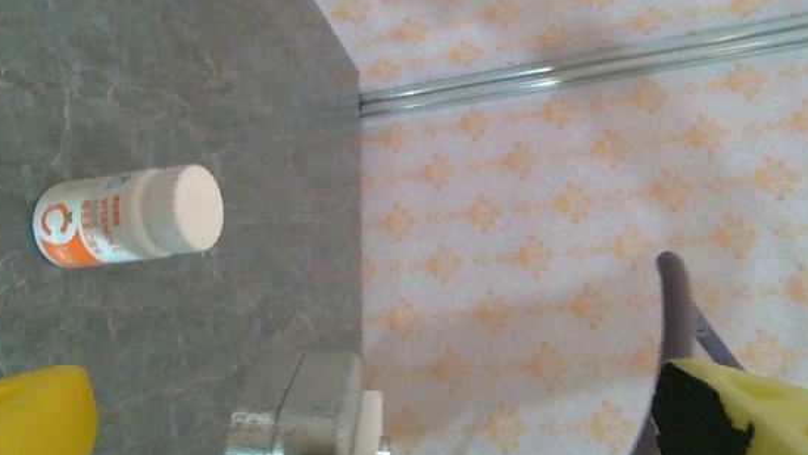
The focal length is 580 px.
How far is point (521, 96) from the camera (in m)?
0.868
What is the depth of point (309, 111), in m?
0.658
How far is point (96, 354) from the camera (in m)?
0.307
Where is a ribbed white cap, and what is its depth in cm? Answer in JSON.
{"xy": [183, 206], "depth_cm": 25.9}
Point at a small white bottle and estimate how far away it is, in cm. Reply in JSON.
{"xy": [144, 214], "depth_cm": 25.9}
